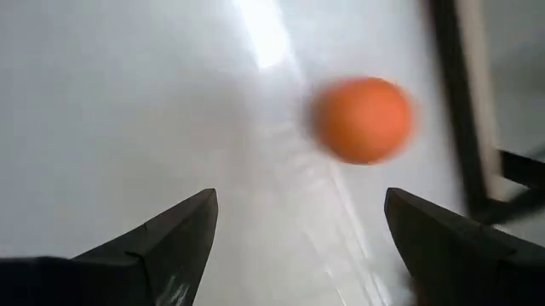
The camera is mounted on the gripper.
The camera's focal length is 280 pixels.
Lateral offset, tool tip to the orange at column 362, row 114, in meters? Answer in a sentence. The left-right offset of the orange at column 362, row 114 with respect to the end effector is 0.055m to the right.
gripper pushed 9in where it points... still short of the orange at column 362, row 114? no
